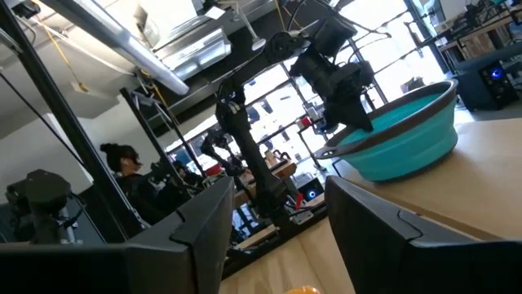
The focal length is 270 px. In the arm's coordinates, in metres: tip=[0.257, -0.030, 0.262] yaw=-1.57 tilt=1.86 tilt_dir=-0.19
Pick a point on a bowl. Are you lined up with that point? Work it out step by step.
Bowl: pixel (412, 139)
Going straight down, the gripper lands: below the image
Error right in the image ≈ 0.158 m
Error up in the image ≈ 0.209 m
Image right, in the arm's axes = (cos(yaw), sin(yaw)) = (cos(-1.57), sin(-1.57)) = (0.001, -1.000)
Image up, in the arm's axes = (-sin(yaw), cos(yaw)) = (1.000, 0.001)
Move = error right × image right + error up × image up = 0.158 × (0.001, -1.000) + 0.209 × (1.000, 0.001) = (0.209, -0.158) m
New position = tip + move = (0.257, -0.030) + (0.209, -0.158) = (0.466, -0.188) m
Distance to move = √(0.209² + (-0.158)²) = 0.262 m
Lined up (within 0.02 m)? 0.262 ≥ 0.02, so no
